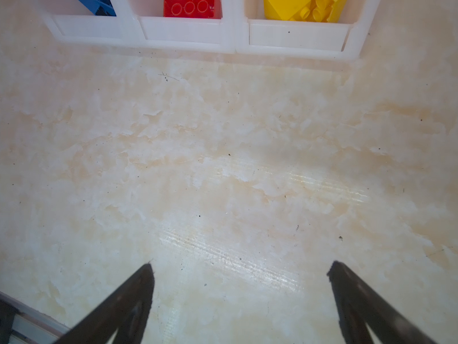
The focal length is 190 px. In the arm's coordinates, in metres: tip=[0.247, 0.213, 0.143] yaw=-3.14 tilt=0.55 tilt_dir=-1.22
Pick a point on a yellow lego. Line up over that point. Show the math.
Yellow lego: pixel (303, 13)
Going straight down, the gripper lands at: (262, 216)
Offset right in the image ≈ 0.044 m
Offset up in the image ≈ 0.195 m
Image right, in the arm's axes = (cos(yaw), sin(yaw)) = (cos(-3.14), sin(-3.14)) = (-1.000, -0.002)
Image up, in the arm's axes = (-sin(yaw), cos(yaw)) = (0.002, -1.000)
Move = offset right · image right + offset up · image up = 0.044 · (-1.000, -0.002) + 0.195 · (0.002, -1.000) = (-0.044, -0.195) m
Target = tip + move = (0.247, 0.213) + (-0.044, -0.195) = (0.203, 0.018) m
Length of the move = √((-0.044)² + (-0.195)²) = 0.200 m
Lined up to begin with (within 0.02 m)? 0.200 ≥ 0.02, so no
